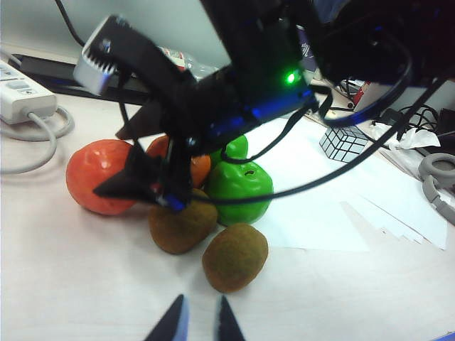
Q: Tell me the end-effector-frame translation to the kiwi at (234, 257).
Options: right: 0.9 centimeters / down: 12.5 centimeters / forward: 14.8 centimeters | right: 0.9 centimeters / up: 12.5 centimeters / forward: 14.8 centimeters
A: right: 0.9 centimeters / down: 12.5 centimeters / forward: 14.8 centimeters
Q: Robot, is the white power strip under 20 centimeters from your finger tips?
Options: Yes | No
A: No
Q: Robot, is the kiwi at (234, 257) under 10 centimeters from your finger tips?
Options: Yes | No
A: No
